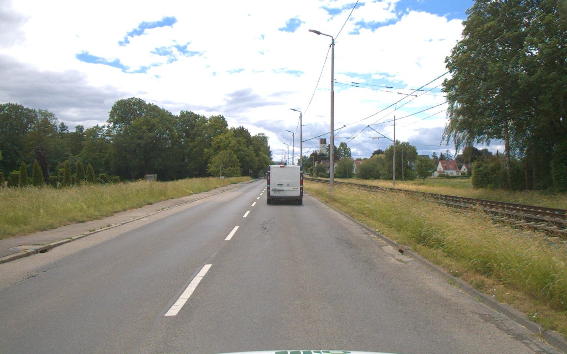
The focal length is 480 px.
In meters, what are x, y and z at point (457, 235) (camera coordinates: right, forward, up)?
(2.60, 7.33, -0.90)

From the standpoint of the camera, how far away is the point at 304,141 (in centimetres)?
5874

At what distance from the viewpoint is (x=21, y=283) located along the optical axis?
710cm

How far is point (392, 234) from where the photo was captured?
11.4 m

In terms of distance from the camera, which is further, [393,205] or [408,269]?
[393,205]

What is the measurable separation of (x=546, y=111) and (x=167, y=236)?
27.2 m

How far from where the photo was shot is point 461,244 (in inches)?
320

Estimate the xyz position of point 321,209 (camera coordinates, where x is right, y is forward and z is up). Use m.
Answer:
(1.51, 21.57, -1.51)

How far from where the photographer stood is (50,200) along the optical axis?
48.2ft

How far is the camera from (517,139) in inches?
1647

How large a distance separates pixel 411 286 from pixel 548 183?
3846cm

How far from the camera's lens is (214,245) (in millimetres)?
10407

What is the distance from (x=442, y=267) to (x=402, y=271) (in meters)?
0.67

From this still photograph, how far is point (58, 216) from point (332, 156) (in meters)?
15.4

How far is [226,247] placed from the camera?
997 cm

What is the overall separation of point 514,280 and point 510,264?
41 cm

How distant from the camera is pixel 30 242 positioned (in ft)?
35.0

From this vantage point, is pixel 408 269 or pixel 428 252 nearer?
pixel 408 269

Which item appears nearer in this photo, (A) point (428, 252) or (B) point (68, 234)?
(A) point (428, 252)

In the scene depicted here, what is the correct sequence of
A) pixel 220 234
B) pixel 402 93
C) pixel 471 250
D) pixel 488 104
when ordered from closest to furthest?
pixel 471 250 → pixel 220 234 → pixel 402 93 → pixel 488 104

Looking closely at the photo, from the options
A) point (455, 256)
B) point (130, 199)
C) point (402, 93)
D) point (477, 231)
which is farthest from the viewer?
point (402, 93)

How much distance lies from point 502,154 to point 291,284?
41.1m

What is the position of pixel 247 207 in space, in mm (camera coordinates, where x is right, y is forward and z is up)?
(-1874, 21740, -1468)
